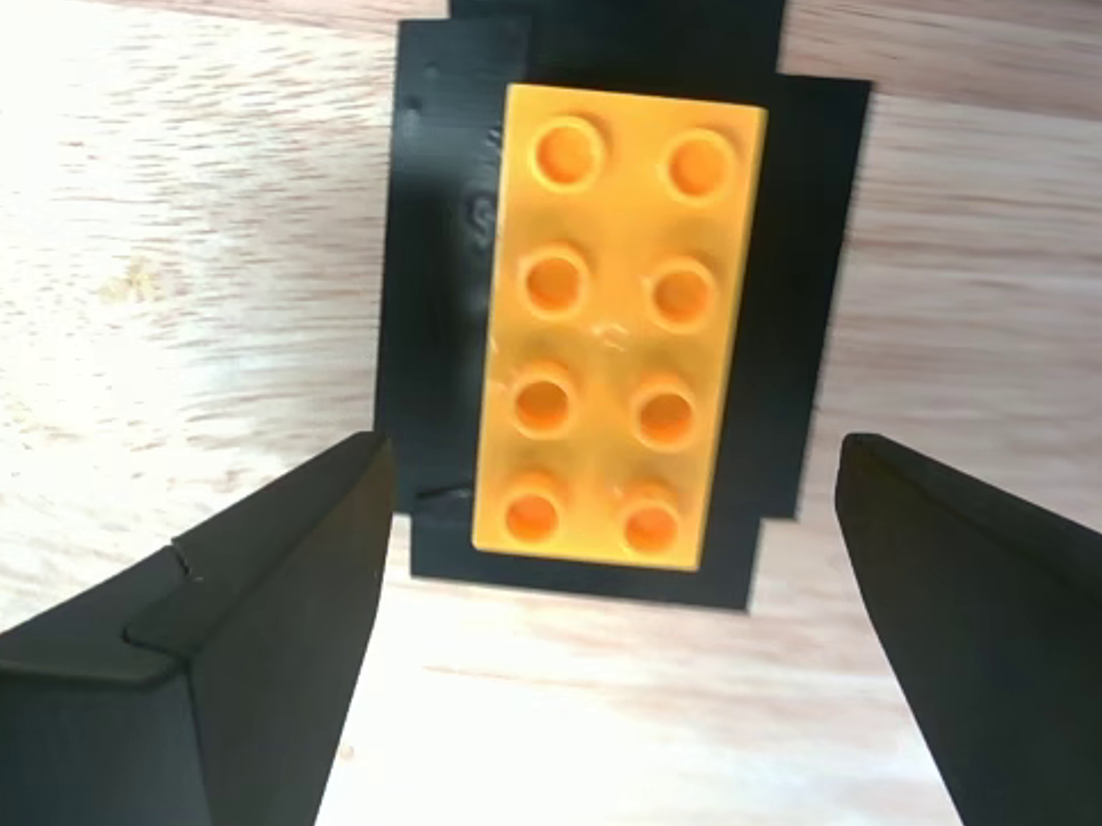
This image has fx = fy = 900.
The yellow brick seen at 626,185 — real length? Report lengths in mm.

65 millimetres

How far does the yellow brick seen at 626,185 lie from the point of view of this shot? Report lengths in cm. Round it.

12 centimetres

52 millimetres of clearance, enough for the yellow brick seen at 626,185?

yep

